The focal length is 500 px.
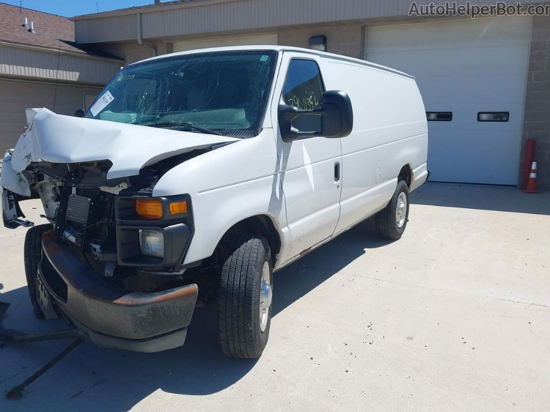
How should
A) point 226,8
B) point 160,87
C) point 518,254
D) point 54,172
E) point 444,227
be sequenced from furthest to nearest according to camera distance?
point 226,8, point 444,227, point 518,254, point 160,87, point 54,172

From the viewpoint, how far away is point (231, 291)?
128 inches

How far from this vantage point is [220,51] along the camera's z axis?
4.23 metres

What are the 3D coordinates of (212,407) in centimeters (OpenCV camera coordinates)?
(-38, 125, 309)

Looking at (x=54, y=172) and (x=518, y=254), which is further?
(x=518, y=254)

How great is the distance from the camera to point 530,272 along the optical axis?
5487 mm

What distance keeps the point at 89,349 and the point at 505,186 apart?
9.92m

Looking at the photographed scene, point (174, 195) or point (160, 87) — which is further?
point (160, 87)

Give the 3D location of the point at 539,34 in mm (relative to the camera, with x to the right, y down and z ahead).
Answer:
(5478, -3566, 10188)

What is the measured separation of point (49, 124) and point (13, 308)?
212 cm

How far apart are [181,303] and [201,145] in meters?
0.99

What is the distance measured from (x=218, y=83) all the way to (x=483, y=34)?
890cm

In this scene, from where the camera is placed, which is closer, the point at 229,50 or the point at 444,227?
the point at 229,50

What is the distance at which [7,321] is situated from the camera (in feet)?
13.9

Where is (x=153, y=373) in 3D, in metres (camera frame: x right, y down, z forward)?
(-0.85, 1.17, 3.49)

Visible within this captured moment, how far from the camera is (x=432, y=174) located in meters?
11.9

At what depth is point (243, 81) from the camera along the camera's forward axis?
154 inches

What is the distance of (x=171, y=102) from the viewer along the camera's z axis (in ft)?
13.3

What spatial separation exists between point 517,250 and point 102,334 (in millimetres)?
5321

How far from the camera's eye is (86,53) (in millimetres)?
15369

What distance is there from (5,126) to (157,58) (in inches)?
439

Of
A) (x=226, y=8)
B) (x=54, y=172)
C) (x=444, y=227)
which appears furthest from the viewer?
(x=226, y=8)

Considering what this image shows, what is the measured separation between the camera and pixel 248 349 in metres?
3.42
